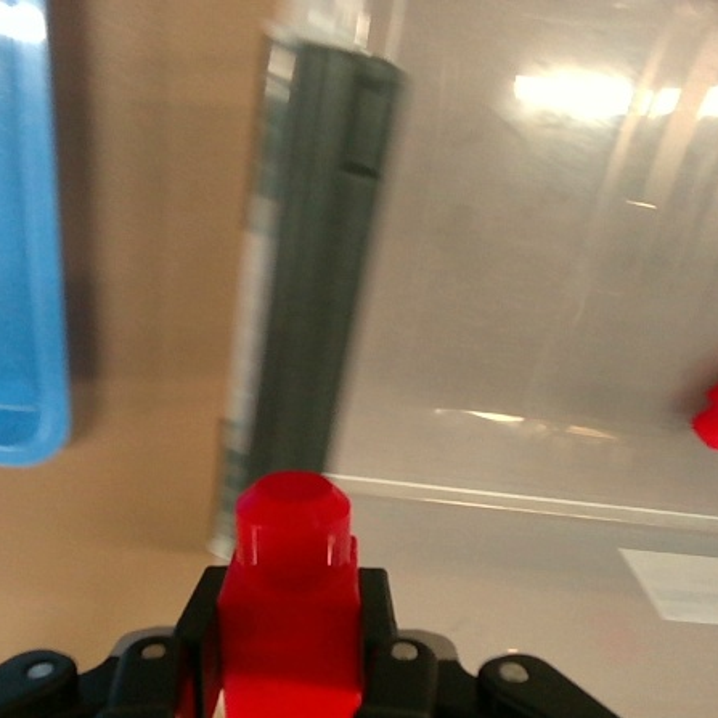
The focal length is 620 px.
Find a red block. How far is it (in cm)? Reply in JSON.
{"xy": [286, 622], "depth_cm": 12.7}
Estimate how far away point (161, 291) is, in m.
0.36
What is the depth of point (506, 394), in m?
0.40
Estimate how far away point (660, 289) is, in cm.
37.0
